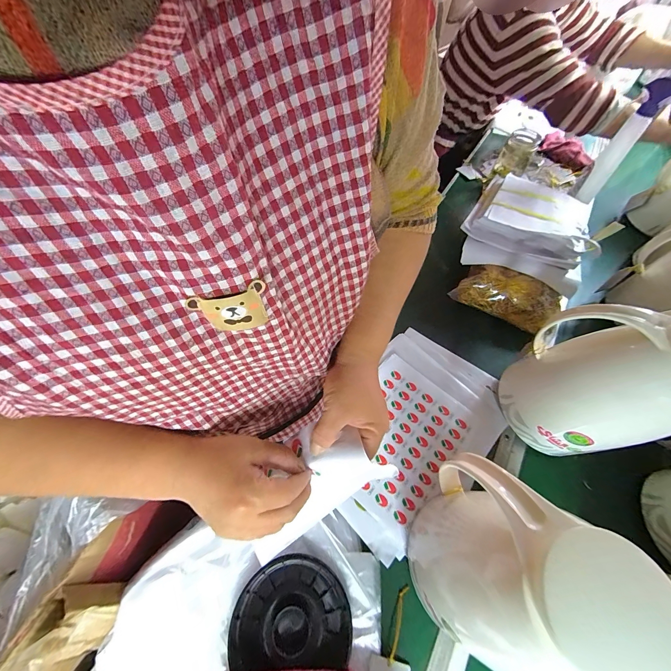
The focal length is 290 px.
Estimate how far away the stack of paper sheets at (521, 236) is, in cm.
60.8
